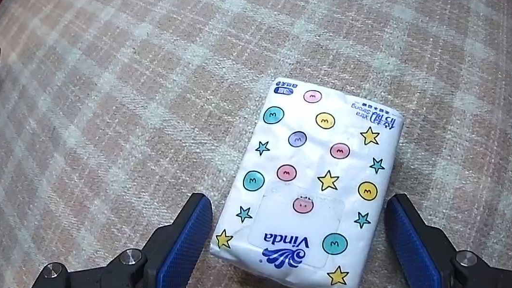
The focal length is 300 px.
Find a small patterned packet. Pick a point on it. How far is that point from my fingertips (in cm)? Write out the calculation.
Where the fingertips would meet: at (299, 200), depth ≈ 12.9 cm
Small patterned packet: at (305, 201), depth ≈ 9.4 cm
Forward = object depth - fingertip depth = 9.4 - 12.9 = -3.5 cm
Right of the fingertips ≈ 0.2 cm
Down from the fingertips ≈ -1.0 cm
Distance = √(forward² + right² + down²) = √((-3.5)² + 0.2² + (-1.0)²) = 3.6 cm
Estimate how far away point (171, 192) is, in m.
0.127
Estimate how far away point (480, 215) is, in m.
0.114
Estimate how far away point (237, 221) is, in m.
0.093
